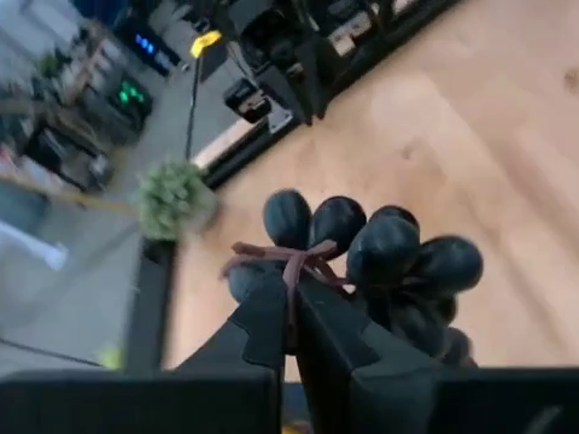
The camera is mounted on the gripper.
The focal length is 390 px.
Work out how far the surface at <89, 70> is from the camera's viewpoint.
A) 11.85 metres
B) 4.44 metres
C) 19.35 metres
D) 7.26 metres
B
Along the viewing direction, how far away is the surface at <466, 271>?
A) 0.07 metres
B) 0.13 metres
B
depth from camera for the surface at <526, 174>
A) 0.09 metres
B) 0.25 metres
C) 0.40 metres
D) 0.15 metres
C
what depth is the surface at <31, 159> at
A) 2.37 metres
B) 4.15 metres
B
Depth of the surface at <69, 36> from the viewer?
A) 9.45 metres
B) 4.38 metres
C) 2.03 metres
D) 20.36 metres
B
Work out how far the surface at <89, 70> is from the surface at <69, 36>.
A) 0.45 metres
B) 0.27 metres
A
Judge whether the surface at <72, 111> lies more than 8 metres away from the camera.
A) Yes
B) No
B
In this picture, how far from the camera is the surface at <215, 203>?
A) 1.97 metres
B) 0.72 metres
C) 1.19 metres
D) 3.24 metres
B
